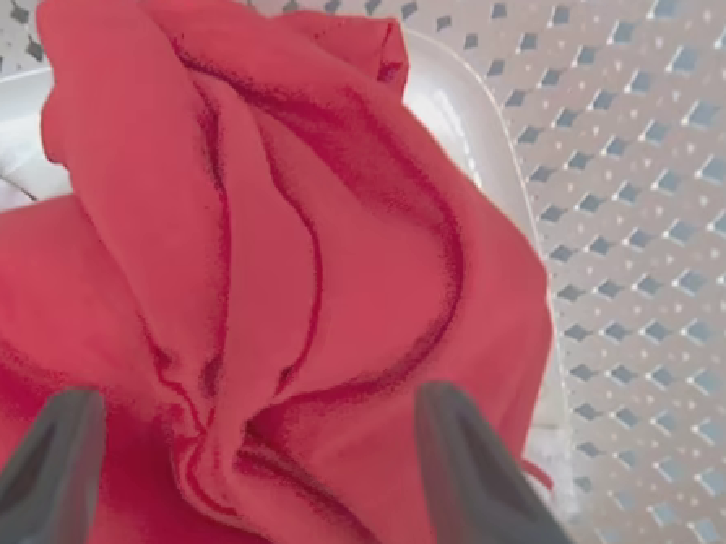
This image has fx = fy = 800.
In camera coordinates, the spot at column 695, row 393 has a depth of 22 centimetres.
The distance from the camera to the spot at column 582, row 392 is 26 centimetres.
Of the spot at column 161, row 432 and the spot at column 557, row 192, the more distant from the viewpoint is the spot at column 557, row 192.
